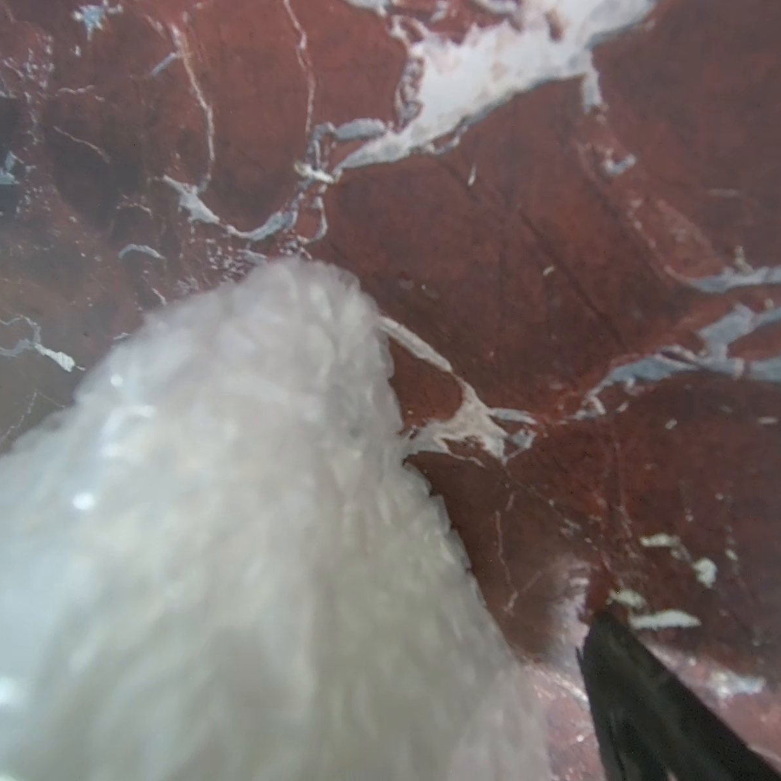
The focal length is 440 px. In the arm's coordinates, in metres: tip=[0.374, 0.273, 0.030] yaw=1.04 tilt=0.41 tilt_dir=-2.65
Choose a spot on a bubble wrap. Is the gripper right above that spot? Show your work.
Bubble wrap: at (206, 652)
Spot straight below the gripper: (430, 570)
Offset right in the picture ≈ -0.017 m
Offset up in the picture ≈ 0.021 m, after correcting for the viewing angle (in raw pixels, the point is below the landing spot)
Picture right, in the arm's axes = (cos(yaw), sin(yaw)) = (cos(1.04), sin(1.04)) = (0.506, 0.862)
Picture up, in the arm's axes = (-sin(yaw), cos(yaw)) = (-0.862, 0.506)
Move = offset right × picture right + offset up × picture up = -0.017 × (0.506, 0.862) + 0.021 × (-0.862, 0.506) = (-0.027, -0.004) m
Target = tip + move = (0.374, 0.273) + (-0.027, -0.004) = (0.347, 0.269) m
Distance to move = √((-0.027)² + (-0.004)²) = 0.027 m
Lined up (within 0.02 m)? 0.027 ≥ 0.02, so no
